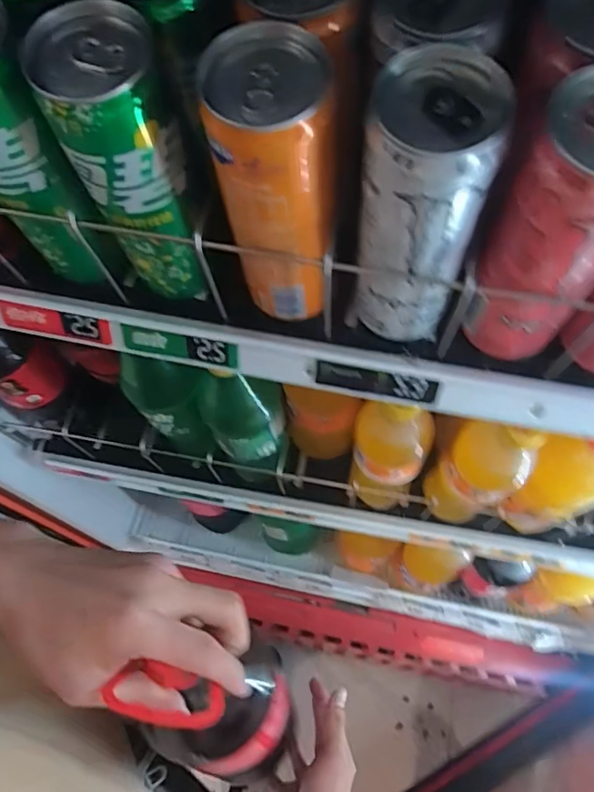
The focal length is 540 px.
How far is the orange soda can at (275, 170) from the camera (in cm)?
27.1
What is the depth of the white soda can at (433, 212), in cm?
26.9
